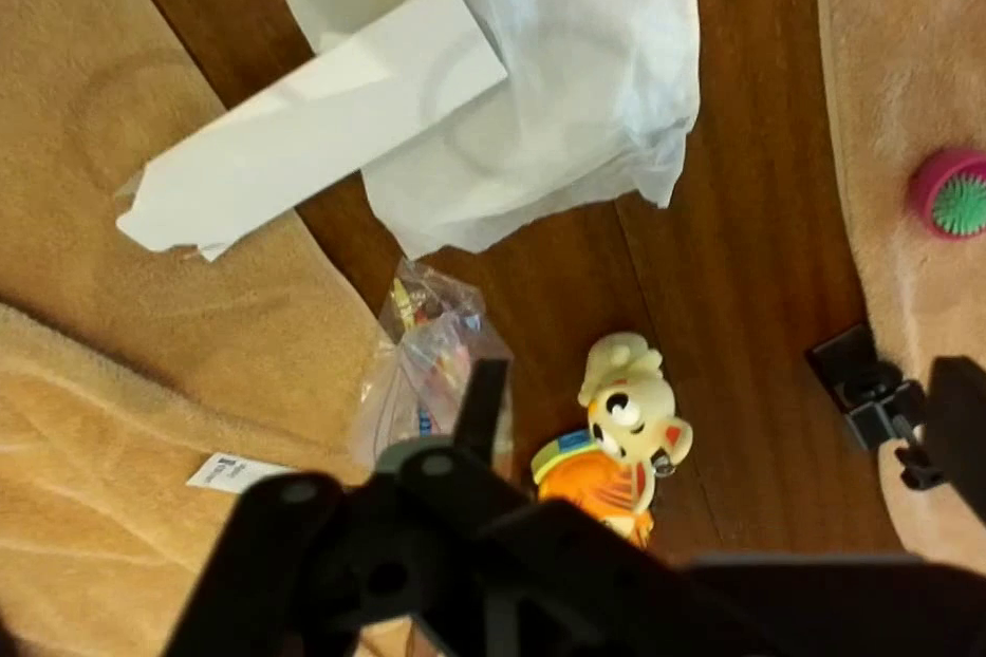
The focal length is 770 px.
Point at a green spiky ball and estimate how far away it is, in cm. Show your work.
Position in the image: (968, 199)
Endpoints: (943, 184), (985, 226)
Size in the image = √((985 - 943)² + (226 - 184)²) = 59 px
True size ≈ 3.9 cm
Depth = focal length · true size / size in the image = 770 · 3.9 / 59 = 50.9 cm
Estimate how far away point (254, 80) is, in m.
0.394
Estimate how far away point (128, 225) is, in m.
0.397
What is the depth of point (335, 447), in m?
0.539
